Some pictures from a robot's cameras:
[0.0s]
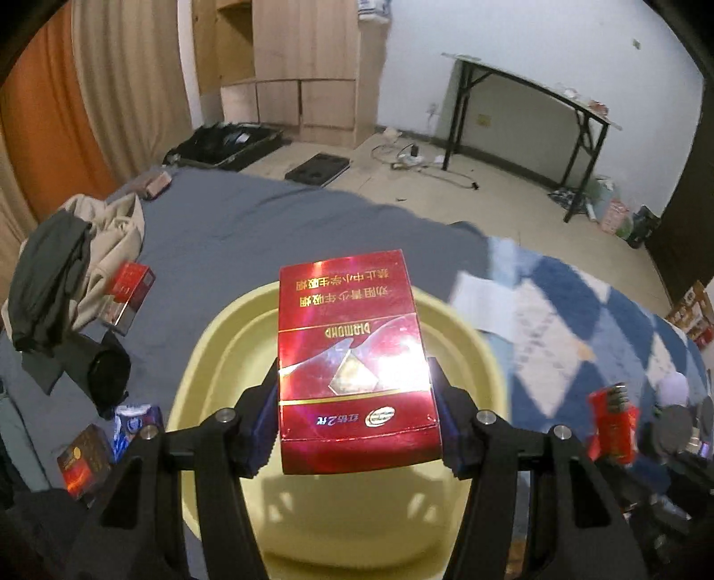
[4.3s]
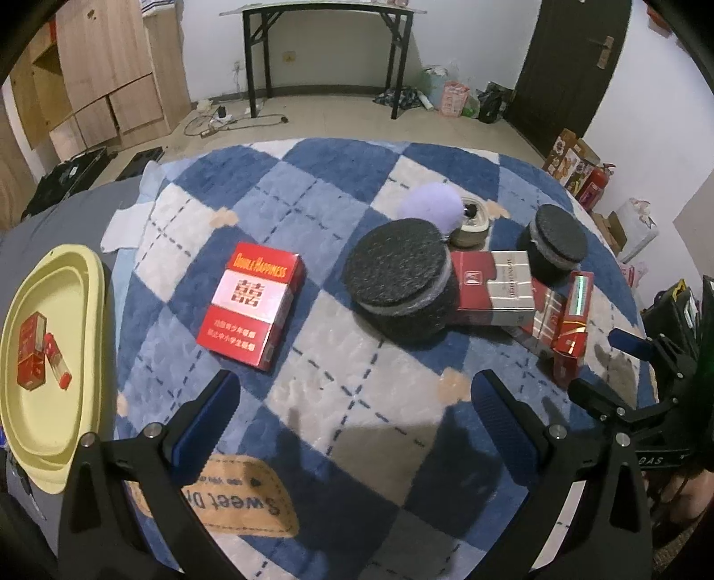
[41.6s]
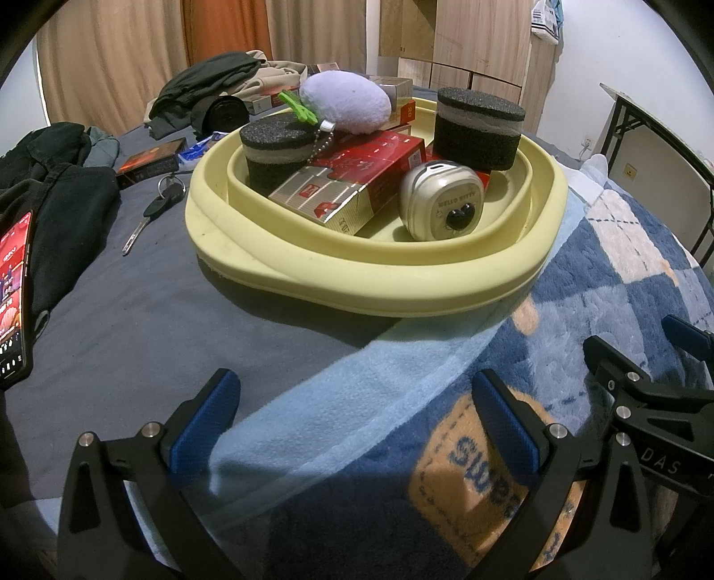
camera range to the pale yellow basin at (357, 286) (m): 0.080
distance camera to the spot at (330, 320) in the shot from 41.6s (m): 0.108
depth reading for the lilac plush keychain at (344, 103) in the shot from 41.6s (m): 0.104
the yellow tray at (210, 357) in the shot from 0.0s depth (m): 0.189
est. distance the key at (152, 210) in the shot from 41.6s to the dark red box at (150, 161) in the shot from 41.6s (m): 0.088
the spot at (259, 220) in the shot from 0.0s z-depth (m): 0.313
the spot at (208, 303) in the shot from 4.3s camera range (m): 0.194
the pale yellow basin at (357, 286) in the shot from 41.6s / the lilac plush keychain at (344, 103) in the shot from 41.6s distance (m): 0.088
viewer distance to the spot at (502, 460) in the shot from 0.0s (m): 0.055
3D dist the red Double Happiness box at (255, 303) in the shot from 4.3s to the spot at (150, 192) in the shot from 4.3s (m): 0.228
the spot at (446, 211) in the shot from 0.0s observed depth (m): 1.109
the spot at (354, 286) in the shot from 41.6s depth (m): 0.080
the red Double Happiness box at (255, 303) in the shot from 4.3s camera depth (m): 0.174
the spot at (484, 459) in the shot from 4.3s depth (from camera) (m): 0.152
